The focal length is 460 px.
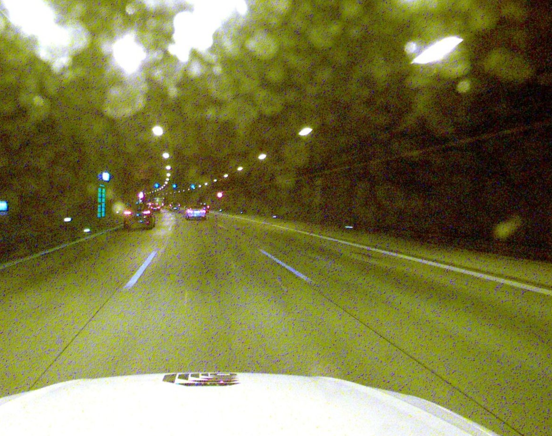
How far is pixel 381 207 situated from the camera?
958 inches

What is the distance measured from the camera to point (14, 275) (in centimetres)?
912

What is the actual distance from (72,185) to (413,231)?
17.1 m

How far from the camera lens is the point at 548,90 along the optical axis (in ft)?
45.7

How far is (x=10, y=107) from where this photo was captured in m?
14.0

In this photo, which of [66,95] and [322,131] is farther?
[322,131]

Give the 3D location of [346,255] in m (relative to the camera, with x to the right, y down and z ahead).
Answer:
(1.84, 1.05, 13.63)

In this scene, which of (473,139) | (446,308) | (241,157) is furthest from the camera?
(241,157)

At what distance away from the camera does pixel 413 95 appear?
15.3 metres

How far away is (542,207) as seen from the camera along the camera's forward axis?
14.2m

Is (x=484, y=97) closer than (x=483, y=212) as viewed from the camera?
Yes

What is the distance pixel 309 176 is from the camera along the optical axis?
119 ft

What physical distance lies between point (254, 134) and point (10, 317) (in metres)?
18.4

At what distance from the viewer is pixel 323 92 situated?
14.6m

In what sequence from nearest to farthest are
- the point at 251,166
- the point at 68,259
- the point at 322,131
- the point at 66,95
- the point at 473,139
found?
the point at 68,259 < the point at 66,95 < the point at 473,139 < the point at 322,131 < the point at 251,166

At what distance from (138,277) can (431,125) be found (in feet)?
48.6

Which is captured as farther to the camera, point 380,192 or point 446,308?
point 380,192

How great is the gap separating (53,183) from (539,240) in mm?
18394

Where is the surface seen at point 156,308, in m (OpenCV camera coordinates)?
(-1.79, 1.31, 6.53)

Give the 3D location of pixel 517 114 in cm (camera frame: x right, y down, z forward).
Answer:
(660, -292, 1425)

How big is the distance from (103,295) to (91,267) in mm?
3660

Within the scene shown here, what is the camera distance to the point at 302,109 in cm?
1700

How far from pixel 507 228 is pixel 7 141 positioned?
1638 cm
